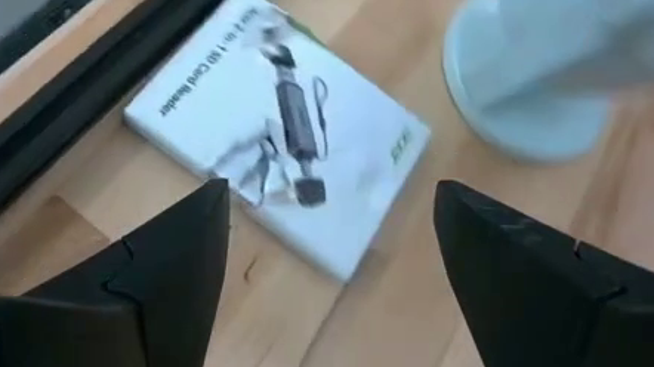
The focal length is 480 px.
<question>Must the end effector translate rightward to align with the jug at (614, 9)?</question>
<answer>Yes.</answer>
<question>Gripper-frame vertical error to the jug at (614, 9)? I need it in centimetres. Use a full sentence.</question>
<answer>The up/down move of the end effector in its own frame that lines it up with the jug at (614, 9) is 3.5 cm up.</answer>
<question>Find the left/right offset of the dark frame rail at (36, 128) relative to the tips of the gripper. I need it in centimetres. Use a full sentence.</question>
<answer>Seen from the wrist camera, the dark frame rail at (36, 128) is offset from the fingertips by 10.6 cm left.</answer>
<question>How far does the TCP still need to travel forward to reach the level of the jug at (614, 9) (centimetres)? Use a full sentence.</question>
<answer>For the fingertips to be even with the jug at (614, 9), the arm must advance 6.7 cm.</answer>
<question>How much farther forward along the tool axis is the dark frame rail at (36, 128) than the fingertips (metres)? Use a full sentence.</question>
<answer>In the gripper's forward direction, the gap from the tips to the dark frame rail at (36, 128) measures 0.071 m.</answer>
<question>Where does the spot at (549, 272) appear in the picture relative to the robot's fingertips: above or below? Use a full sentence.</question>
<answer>In the picture, the spot at (549, 272) is below the robot's fingertips.</answer>
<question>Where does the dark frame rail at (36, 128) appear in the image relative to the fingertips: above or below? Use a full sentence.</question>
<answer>In the image, the dark frame rail at (36, 128) is above the fingertips.</answer>
